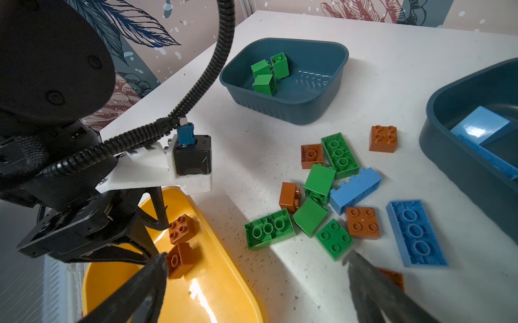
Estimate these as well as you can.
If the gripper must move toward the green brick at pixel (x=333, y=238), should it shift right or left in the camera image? right
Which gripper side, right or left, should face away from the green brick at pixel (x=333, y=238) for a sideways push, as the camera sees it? left
